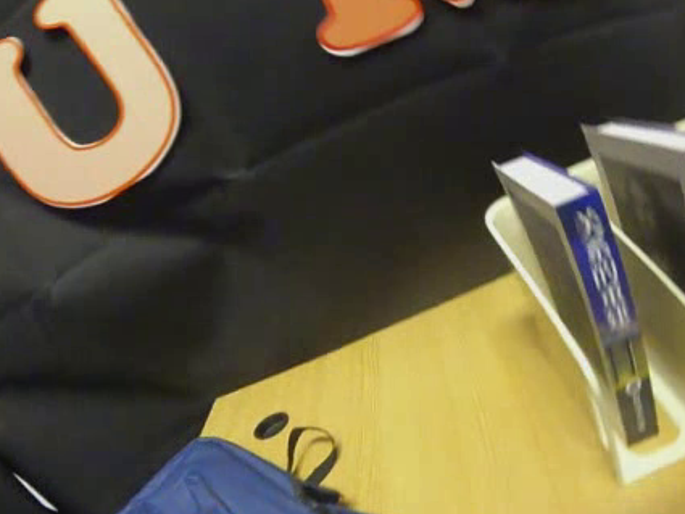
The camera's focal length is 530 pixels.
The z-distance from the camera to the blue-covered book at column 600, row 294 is 296 mm.
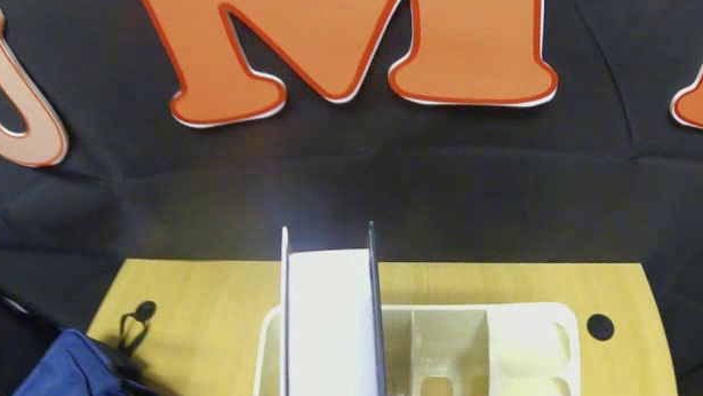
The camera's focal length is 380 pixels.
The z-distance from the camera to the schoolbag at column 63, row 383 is 379 mm.
